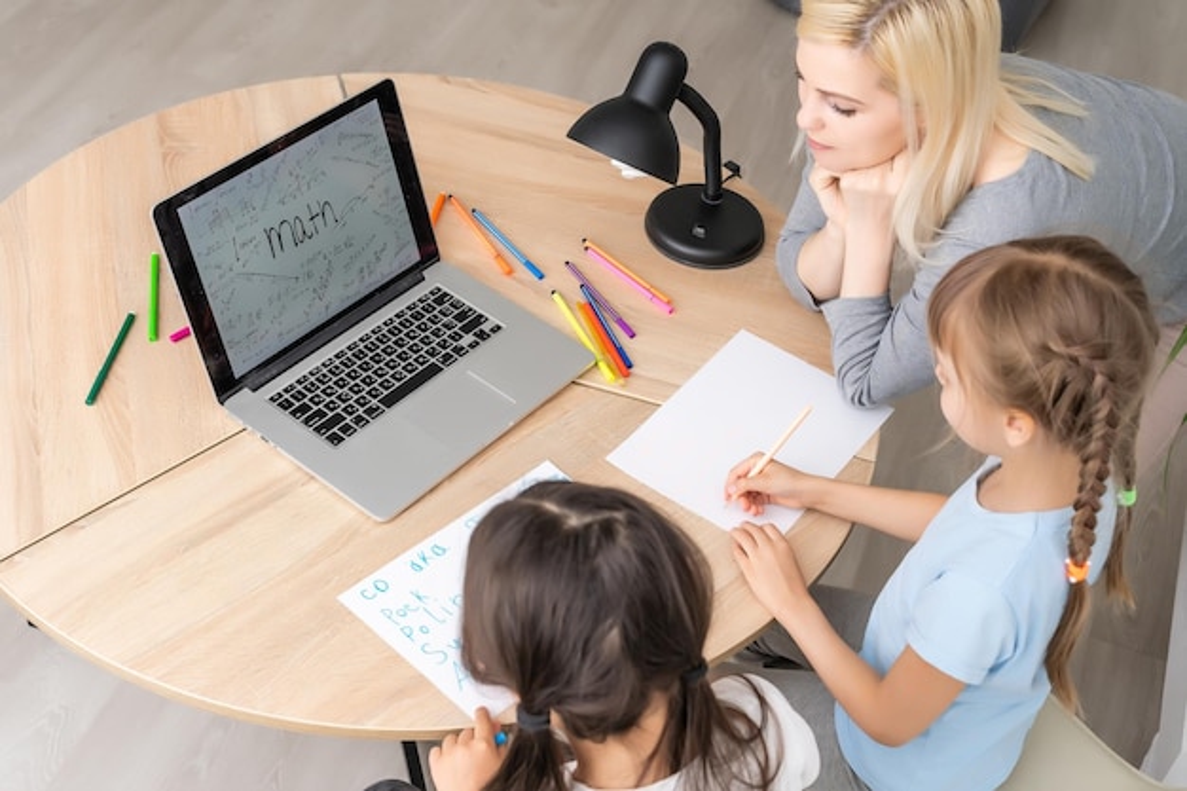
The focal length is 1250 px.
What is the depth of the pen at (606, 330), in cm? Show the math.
Opposite edges: (583, 284), (629, 375)
Physical span across the line of sight ~ 12.3 cm
Apparent span = sqrt((629 - 583)**2 + (375 - 284)**2) = 102 px
Depth = focal length * physical span / apparent span = 1250 * 12.3 / 102 = 150.7 cm
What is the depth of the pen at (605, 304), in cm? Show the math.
Opposite edges: (565, 261), (635, 338)
Physical span across the line of sight ~ 12.7 cm
Apparent span = sqrt((635 - 565)**2 + (338 - 261)**2) = 104 px
Depth = focal length * physical span / apparent span = 1250 * 12.7 / 104 = 152.6 cm
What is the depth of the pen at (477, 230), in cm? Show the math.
Opposite edges: (450, 194), (512, 276)
Physical span across the line of sight ~ 13.2 cm
Apparent span = sqrt((512 - 450)**2 + (276 - 194)**2) = 103 px
Depth = focal length * physical span / apparent span = 1250 * 13.2 / 103 = 160.2 cm
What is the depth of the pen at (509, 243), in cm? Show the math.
Opposite edges: (471, 209), (544, 279)
Physical span across the line of sight ~ 12.8 cm
Apparent span = sqrt((544 - 471)**2 + (279 - 209)**2) = 101 px
Depth = focal length * physical span / apparent span = 1250 * 12.8 / 101 = 158.4 cm
